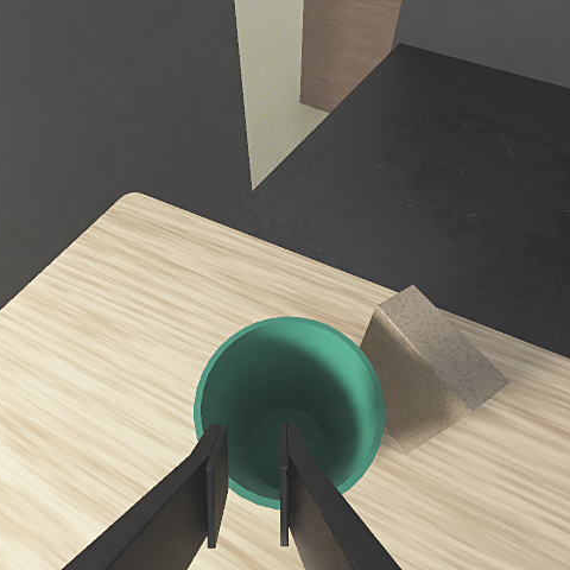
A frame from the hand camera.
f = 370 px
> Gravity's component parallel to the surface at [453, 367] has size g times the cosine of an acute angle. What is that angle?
90 degrees
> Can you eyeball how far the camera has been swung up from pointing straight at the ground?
34 degrees
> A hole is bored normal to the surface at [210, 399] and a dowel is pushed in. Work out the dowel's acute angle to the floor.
7 degrees
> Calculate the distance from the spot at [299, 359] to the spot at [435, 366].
7.1cm
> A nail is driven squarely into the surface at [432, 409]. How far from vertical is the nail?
90 degrees
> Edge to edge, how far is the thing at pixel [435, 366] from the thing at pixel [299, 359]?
2.5cm
